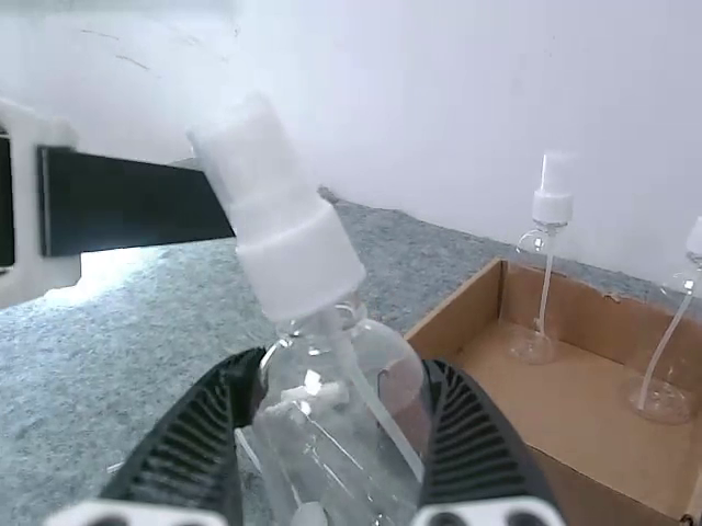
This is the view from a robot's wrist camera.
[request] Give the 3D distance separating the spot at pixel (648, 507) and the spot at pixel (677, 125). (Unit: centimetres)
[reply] ~29.6 centimetres
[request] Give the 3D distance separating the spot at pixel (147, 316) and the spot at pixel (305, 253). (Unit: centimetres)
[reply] ~34.4 centimetres
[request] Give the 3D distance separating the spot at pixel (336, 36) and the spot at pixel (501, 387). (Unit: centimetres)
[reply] ~37.9 centimetres
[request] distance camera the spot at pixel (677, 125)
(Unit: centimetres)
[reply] ~37.2 centimetres
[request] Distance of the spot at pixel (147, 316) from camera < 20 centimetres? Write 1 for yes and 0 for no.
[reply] 0
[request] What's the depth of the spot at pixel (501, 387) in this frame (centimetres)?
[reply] ~31.8 centimetres
